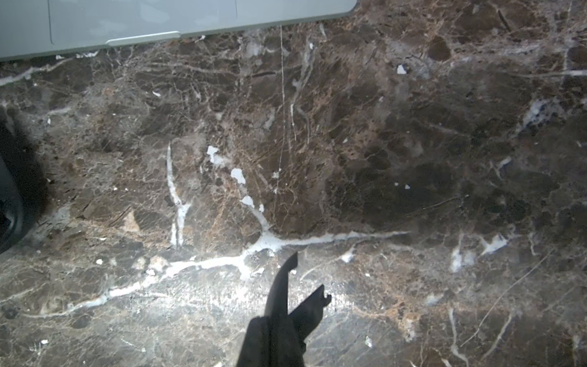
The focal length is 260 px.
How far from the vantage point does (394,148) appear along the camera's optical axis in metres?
0.197

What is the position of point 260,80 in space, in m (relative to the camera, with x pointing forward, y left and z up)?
(0.190, 0.026, 0.071)

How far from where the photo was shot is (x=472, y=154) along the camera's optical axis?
0.201 m

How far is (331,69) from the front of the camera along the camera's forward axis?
0.635 feet

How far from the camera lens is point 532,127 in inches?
8.02

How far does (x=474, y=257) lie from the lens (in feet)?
0.662

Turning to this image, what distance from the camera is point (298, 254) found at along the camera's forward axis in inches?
7.59

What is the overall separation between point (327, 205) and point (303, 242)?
3.1 centimetres

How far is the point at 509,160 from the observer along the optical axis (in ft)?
0.665

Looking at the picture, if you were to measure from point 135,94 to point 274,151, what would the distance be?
11.3 cm

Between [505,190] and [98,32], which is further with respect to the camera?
[505,190]

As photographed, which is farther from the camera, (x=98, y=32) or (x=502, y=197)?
(x=502, y=197)

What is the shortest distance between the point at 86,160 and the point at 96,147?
1.2 centimetres

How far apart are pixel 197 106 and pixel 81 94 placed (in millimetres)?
90

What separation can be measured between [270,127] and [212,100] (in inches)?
1.88

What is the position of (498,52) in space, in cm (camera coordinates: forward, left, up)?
(20.2, -14.6, 8.9)

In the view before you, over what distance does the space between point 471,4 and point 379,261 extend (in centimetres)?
18.5

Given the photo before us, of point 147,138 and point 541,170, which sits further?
point 541,170

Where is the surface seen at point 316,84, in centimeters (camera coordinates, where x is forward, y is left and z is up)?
(19.3, -1.6, 6.8)

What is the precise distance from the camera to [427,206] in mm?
199

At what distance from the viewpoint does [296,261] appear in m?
0.176
